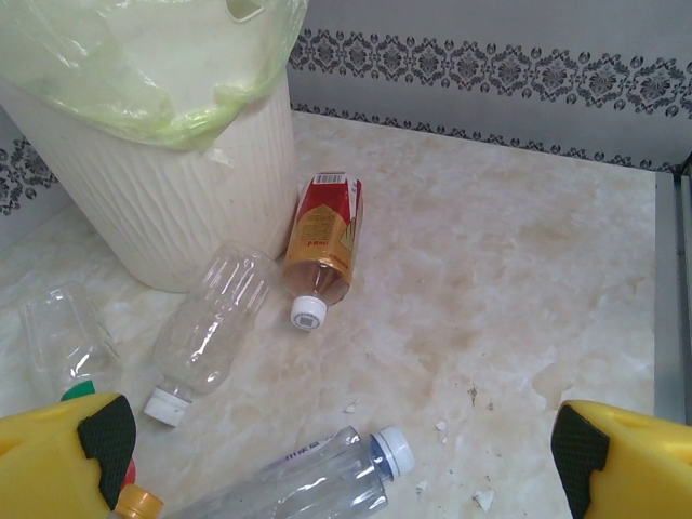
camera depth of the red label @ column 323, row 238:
40.0 cm
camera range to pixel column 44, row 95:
26.7 cm
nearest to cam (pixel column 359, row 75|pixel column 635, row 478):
pixel column 635, row 478
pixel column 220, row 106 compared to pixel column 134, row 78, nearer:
pixel column 134, row 78
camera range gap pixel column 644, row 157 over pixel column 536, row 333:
21.0 cm
